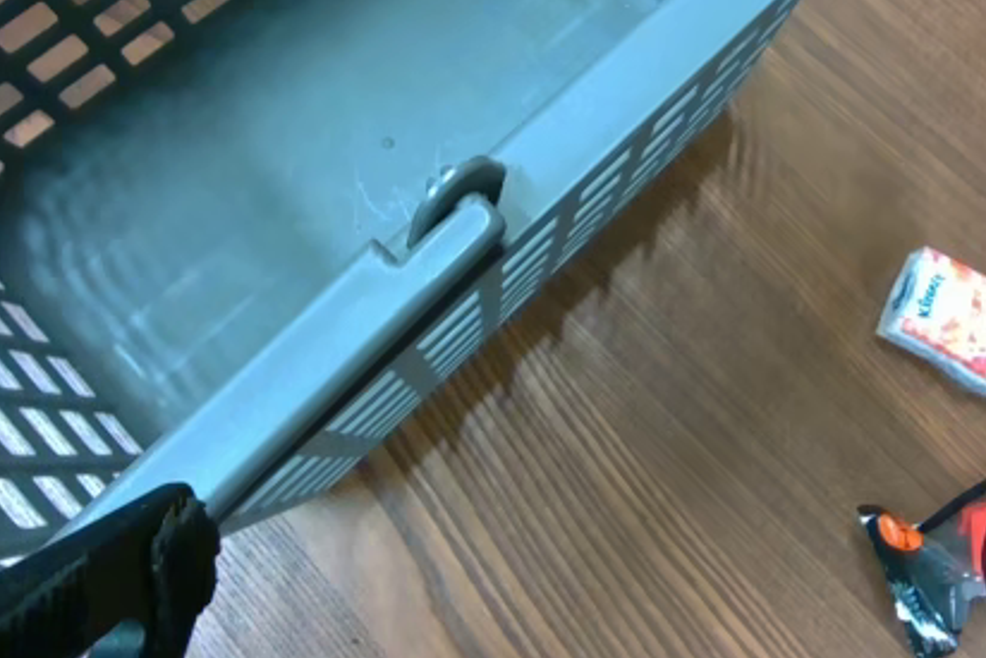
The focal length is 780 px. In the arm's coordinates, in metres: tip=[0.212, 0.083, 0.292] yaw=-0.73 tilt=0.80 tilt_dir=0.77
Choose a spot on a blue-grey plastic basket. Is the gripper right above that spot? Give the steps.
Blue-grey plastic basket: at (207, 29)
Where the gripper would land: (549, 529)
Offset right in the image ≈ -0.192 m
Offset up in the image ≈ 0.249 m
Image right, in the arm's axes = (cos(yaw), sin(yaw)) = (cos(-0.73), sin(-0.73)) = (0.745, -0.667)
Image up, in the arm's axes = (-sin(yaw), cos(yaw)) = (0.667, 0.745)
Move = offset right × image right + offset up × image up = -0.192 × (0.745, -0.667) + 0.249 × (0.667, 0.745) = (0.023, 0.314) m
Target = tip + move = (0.212, 0.083) + (0.023, 0.314) = (0.235, 0.397) m
Length of the move = √(0.023² + 0.314²) = 0.315 m
Lined up (within 0.02 m)? 0.315 ≥ 0.02, so no
